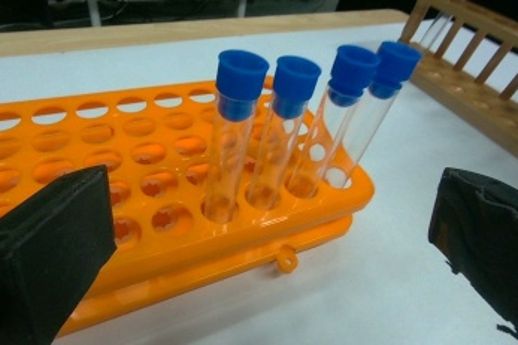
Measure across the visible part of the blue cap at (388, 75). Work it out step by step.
True span ≈ 2.3 cm
Edges: (378, 96), (404, 43)
Apparent span = √((404 − 378)² + (96 − 43)²) = 59 px
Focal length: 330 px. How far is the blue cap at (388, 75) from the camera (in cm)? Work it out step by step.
Distance = focal length × true span / apparent span = 330 × 2.3 / 59 = 12.9 cm
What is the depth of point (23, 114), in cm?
17.9
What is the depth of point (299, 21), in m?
0.51
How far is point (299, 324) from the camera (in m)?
0.17
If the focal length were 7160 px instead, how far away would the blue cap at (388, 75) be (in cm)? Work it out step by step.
Distance = focal length × true span / apparent span = 7160 × 2.3 / 59 = 279.1 cm
